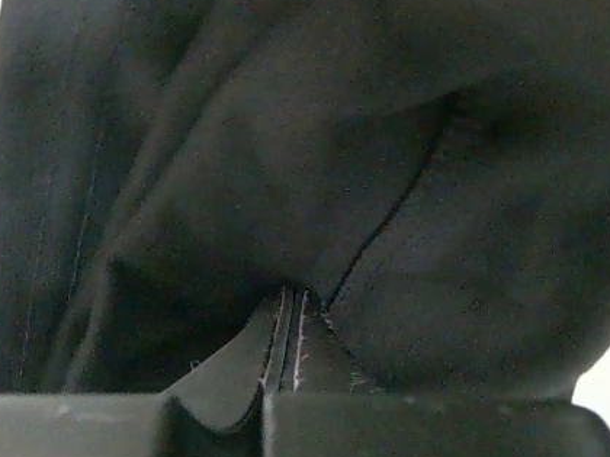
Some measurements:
distance from camera to the dark fabric seen at (342, 103) (centimetres)? 13.0 cm
distance from camera to the point at (299, 338) (centimetres)? 10.6 cm
distance from camera to the point at (114, 224) (centimetres)? 13.2 cm
distance from camera to the point at (82, 408) (centimetres)? 3.3 cm
distance from camera to the point at (63, 110) (centimetres)? 11.8 cm
distance from camera to the point at (391, 258) (centimetres)? 15.6 cm
Guess how far the point at (583, 280) is from the lens. Answer in centimetres. 17.7 cm
